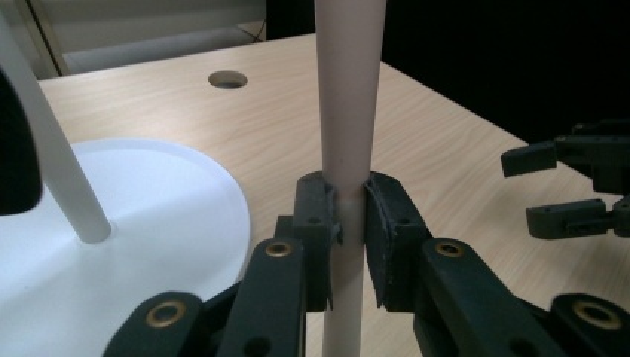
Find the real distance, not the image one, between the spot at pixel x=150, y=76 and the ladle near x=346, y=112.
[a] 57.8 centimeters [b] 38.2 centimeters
b

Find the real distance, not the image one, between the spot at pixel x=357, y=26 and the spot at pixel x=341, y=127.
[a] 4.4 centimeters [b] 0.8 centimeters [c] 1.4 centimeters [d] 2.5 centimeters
d

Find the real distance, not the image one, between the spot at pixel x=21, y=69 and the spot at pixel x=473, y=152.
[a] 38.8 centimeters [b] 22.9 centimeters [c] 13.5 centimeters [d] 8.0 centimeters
a

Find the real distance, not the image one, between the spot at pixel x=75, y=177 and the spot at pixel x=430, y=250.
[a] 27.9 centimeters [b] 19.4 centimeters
b

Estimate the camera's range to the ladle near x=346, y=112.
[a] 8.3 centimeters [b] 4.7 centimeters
a

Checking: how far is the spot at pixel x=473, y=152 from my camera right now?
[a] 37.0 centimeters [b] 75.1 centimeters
a

